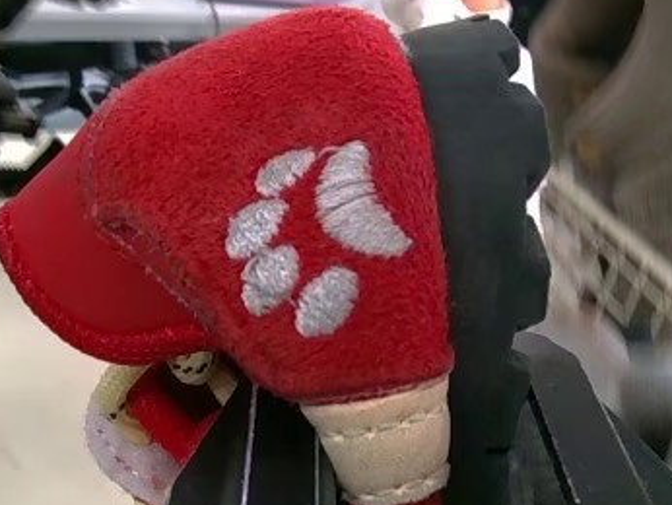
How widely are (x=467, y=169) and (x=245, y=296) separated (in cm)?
2.2

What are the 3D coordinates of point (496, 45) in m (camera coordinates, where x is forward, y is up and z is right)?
(0.071, 0.019, 0.015)

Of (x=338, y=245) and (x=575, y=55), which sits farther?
(x=575, y=55)

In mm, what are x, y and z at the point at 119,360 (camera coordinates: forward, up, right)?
(80, -11, -23)

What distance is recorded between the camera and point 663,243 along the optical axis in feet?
0.765

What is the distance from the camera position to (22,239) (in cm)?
8.1

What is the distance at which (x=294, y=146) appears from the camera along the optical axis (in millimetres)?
63

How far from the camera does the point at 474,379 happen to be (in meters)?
0.065

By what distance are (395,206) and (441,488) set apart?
26mm

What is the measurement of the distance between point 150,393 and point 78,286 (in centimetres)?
2.4

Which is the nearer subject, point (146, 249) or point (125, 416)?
point (146, 249)

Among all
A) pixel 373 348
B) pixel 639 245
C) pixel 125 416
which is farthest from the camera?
pixel 639 245

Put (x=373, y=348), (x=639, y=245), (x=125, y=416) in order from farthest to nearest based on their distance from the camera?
1. (x=639, y=245)
2. (x=125, y=416)
3. (x=373, y=348)

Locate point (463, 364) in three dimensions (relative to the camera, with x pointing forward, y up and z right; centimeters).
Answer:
(6.5, -1.0, 1.1)

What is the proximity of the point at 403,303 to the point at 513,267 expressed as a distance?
0.011 m

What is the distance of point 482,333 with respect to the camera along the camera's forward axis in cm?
6.5

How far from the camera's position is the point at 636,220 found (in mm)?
236

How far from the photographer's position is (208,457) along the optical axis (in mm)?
68

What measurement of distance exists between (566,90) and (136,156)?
23.1cm

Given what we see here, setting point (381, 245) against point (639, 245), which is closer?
point (381, 245)

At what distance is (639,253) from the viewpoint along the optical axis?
23.7 cm

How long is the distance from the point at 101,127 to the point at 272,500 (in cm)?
3.6

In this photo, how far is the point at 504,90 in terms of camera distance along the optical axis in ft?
0.226
